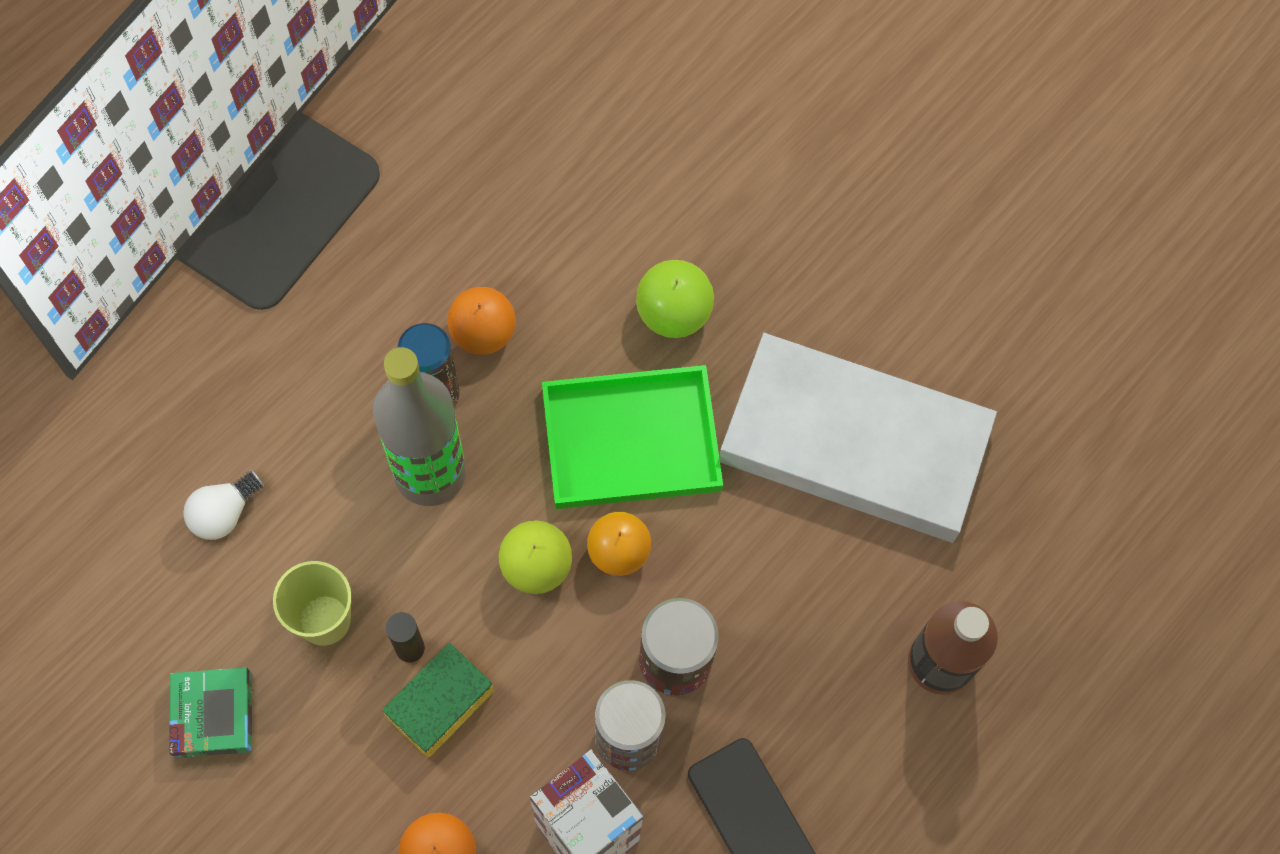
depth check: the tray at (631, 437) beyond the box at (586, 811)?
A: No
B: Yes
B
depth check: the can at (678, 646) beyond pixel (311, 183)?
A: Yes
B: No
B
depth check: pixel (312, 114) beyond pixel (725, 827)?
A: No
B: Yes
B
So is pixel (150, 614) further from the camera than 3.4 meters, would you say?
A: Yes
B: No
B
Based on this photo, what's the distance between the tray at (631, 437) and pixel (754, 579)?
A: 0.05 meters
B: 0.40 meters
C: 0.10 meters
D: 0.20 meters
D
I need to know: is the sponge at (438, 700) over 4 meters from the camera?
A: Yes
B: No
B
What's the distance from my viewpoint to pixel (754, 579)?
A: 1.85 meters
B: 3.50 meters
A
